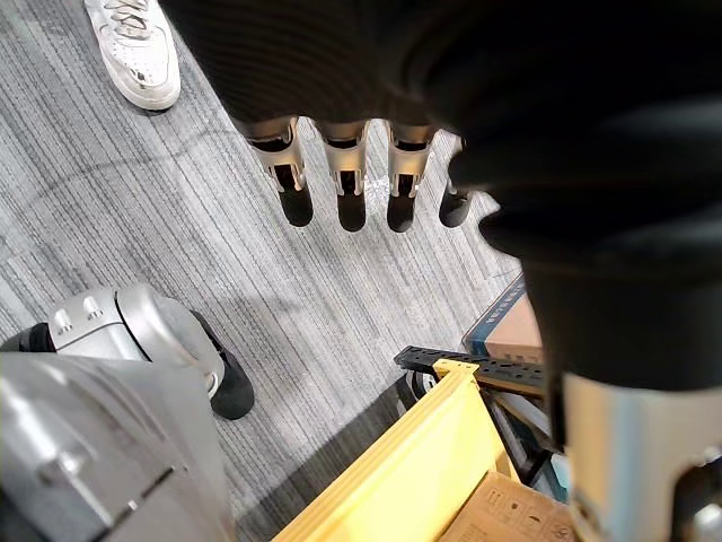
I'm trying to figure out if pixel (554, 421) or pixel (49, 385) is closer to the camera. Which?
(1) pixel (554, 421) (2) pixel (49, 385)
(1)
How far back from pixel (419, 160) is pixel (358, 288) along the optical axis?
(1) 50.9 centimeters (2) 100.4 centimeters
(1)
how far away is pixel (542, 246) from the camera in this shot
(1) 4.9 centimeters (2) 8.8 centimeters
(1)
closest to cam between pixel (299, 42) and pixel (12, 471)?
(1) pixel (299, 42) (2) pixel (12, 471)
(1)
